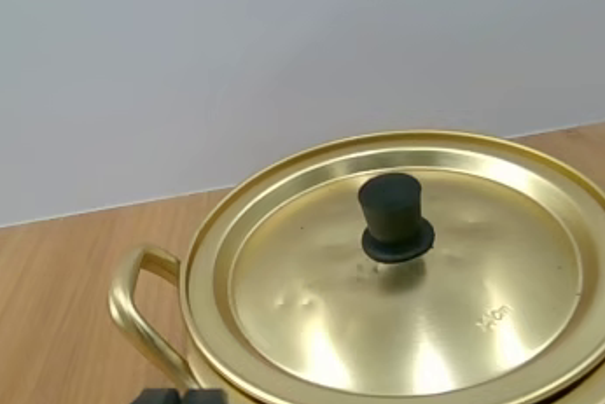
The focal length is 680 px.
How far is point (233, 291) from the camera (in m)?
0.261
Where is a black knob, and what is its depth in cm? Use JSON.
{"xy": [397, 235], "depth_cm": 24.4}
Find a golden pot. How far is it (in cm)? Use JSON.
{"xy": [417, 308], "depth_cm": 22.9}
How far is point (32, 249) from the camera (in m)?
0.478
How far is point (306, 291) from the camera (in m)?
0.248
